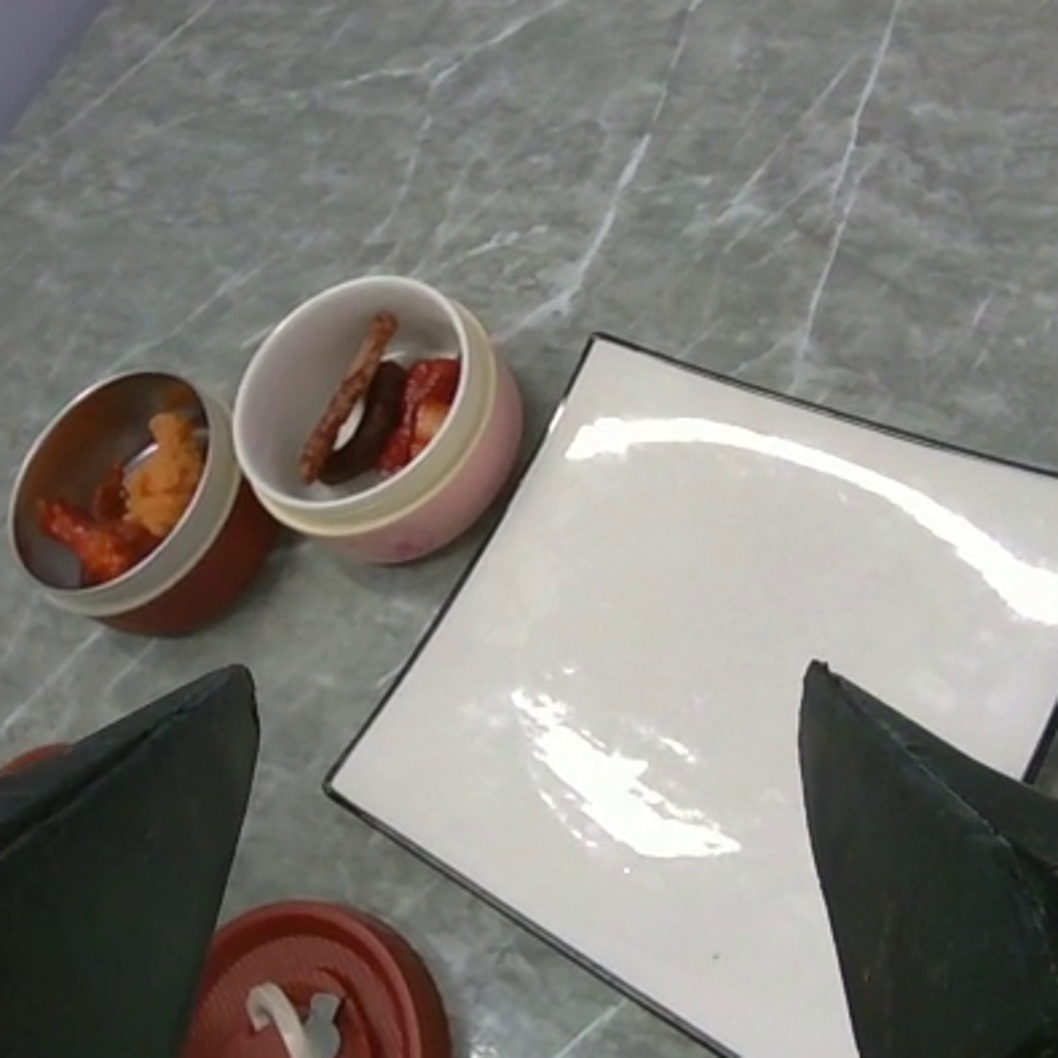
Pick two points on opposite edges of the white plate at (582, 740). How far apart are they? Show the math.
Actual size ≈ 21.0 cm
Opposite edges: (588, 962), (859, 423)
Size in the image = √((859 - 588)² + (962 - 423)²) = 603 px
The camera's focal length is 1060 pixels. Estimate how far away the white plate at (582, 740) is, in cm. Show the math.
Depth = focal length · actual size / size in the image = 1060 · 21.0 / 603 = 36.9 cm
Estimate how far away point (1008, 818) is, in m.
0.09
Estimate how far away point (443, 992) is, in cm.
37.3
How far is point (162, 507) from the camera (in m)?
0.46
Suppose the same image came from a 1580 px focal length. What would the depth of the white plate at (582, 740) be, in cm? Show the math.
Depth = focal length · actual size / size in the image = 1580 · 21.0 / 603 = 55.0 cm
